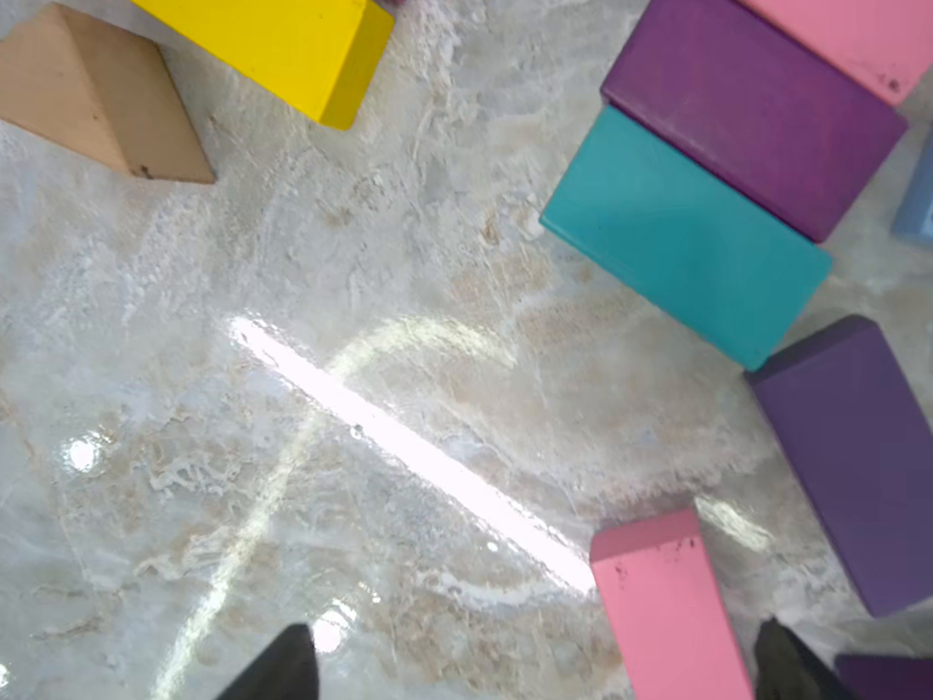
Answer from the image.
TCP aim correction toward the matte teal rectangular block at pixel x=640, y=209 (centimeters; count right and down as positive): [2.1, -5.2]
